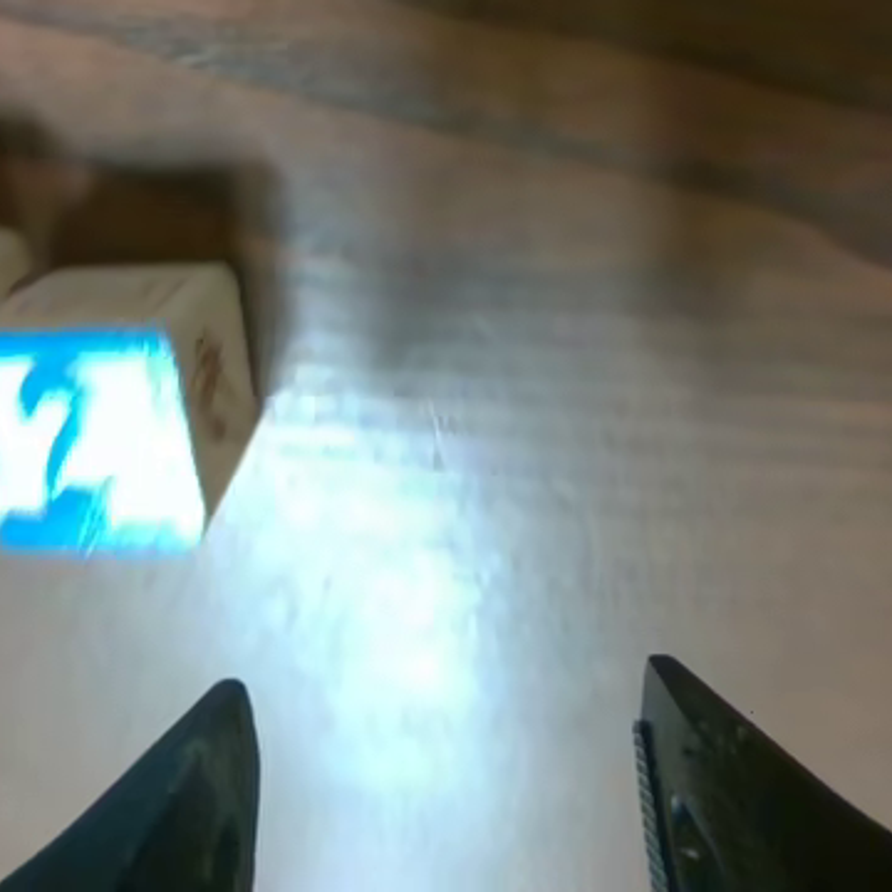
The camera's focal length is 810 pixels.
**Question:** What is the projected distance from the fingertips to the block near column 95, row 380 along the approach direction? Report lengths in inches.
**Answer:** 0.8

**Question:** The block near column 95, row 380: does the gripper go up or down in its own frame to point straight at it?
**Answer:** up

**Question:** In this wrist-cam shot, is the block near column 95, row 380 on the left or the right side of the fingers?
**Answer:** left

